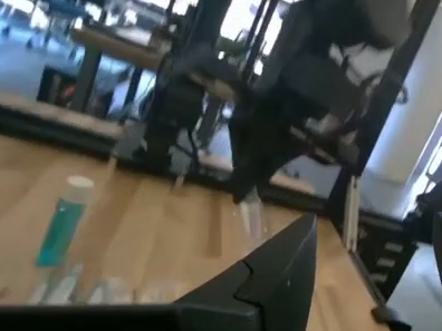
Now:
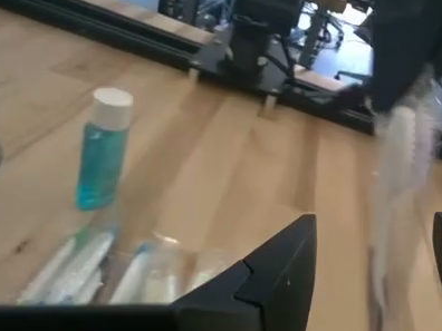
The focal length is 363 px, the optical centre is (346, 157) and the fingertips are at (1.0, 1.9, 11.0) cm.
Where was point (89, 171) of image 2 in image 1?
[53, 236]
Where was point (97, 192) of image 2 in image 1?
[56, 252]
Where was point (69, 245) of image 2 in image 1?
[43, 288]
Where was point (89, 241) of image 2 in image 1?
[59, 282]
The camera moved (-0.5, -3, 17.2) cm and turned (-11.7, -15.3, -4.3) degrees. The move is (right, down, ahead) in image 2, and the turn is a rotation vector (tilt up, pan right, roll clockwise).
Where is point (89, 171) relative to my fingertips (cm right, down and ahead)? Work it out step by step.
Same point in image 1: (53, 236)
Lens distortion: small
Corrected for the turn = (53, 236) rotated by (11.7, 15.3, 4.3) degrees = (189, 139)
Disparity in x = 189 - 89 = 100 px
Pixels from centre = 189 - 346 = -157 px
Depth = (focal length * move right - pixels from centre * move ahead) / disparity = (363 * (-0.5) - (-157) * 17.2) / 100 = (-181.5 - (-2700.4)) / 100 = 2518.9 / 100 = 25.2 cm
Right of the camera ≈ -18.0 cm
Down from the camera ≈ 1.0 cm
Offset = (right, down, depth) - fingertips = (-18.0, 1.0, 25.2) - (1.0, 1.9, 11.0) = (-19.0, -0.9, 14.2) cm
Between the fingers? no
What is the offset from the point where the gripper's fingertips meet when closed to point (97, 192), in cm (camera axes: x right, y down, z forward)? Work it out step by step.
Same point in image 1: (56, 252)
Lens distortion: small
Corrected for the turn = (56, 252) rotated by (11.7, 15.3, 4.3) degrees = (192, 152)
Disparity in x = 192 - 97 = 95 px
Pixels from centre = 192 - 346 = -154 px
Depth = (focal length * move right - pixels from centre * move ahead) / disparity = (363 * (-0.5) - (-154) * 17.2) / 95 = (-181.5 - (-2648.8)) / 95 = 2467.3 / 95 = 26.0 cm
Right of the camera ≈ -18.0 cm
Down from the camera ≈ 2.5 cm
Offset = (right, down, depth) - fingertips = (-18.0, 2.5, 26.0) - (1.0, 1.9, 11.0) = (-19.0, 0.6, 15.0) cm
Between the fingers? no
